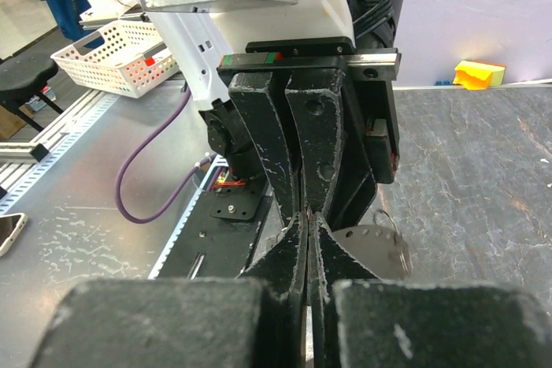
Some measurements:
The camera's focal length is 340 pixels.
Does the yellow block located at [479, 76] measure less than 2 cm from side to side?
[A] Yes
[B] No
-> B
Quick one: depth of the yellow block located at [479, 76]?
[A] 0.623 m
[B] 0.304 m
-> A
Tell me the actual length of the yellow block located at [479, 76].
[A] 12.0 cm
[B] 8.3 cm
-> B
